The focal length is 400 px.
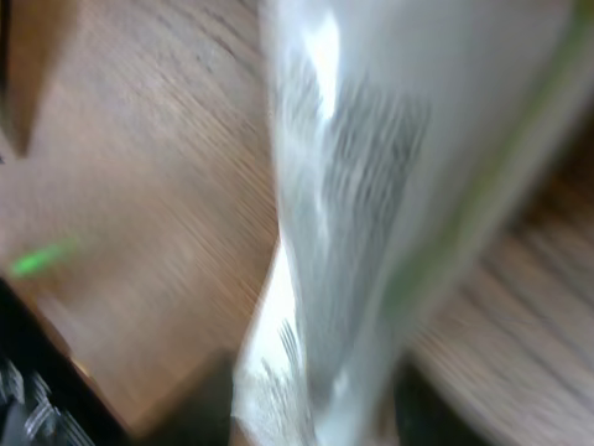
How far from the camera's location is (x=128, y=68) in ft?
0.502

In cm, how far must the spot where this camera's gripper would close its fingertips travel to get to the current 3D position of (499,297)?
5.2

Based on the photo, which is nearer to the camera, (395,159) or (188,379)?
(395,159)

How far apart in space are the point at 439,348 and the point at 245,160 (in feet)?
0.281

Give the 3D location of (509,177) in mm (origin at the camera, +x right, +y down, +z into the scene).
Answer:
(46, -10, 85)

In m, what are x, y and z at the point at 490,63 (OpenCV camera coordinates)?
(0.038, -0.031, 0.076)

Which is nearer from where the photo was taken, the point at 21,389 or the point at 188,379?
the point at 188,379

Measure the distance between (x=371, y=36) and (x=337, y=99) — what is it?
0.052 feet

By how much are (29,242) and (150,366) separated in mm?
129

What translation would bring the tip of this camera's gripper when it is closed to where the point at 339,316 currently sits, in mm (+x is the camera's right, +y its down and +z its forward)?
(9, -8, 17)

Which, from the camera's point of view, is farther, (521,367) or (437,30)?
(521,367)

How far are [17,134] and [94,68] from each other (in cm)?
10.0

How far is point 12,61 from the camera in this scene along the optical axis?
0.202m

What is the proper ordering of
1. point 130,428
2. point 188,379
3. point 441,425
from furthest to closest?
point 130,428 → point 188,379 → point 441,425

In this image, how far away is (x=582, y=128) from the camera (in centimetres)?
7.7

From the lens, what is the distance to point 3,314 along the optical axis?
355 mm

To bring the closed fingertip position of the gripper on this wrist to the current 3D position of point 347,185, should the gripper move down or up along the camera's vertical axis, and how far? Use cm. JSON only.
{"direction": "up", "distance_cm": 4.4}

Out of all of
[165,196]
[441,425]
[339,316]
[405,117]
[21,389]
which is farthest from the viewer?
[21,389]

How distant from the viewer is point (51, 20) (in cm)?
17.0

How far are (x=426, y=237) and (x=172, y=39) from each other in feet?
0.341

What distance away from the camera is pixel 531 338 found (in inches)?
3.97

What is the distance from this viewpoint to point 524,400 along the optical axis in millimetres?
109

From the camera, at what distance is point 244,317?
0.171 metres

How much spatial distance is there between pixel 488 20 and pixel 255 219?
0.094 metres

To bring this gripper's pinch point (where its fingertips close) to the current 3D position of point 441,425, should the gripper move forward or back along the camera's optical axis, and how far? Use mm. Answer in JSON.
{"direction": "back", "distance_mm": 35}

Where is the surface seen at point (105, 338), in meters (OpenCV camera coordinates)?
(-0.128, 0.078, 0.274)

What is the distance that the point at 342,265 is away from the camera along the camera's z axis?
10.6 centimetres
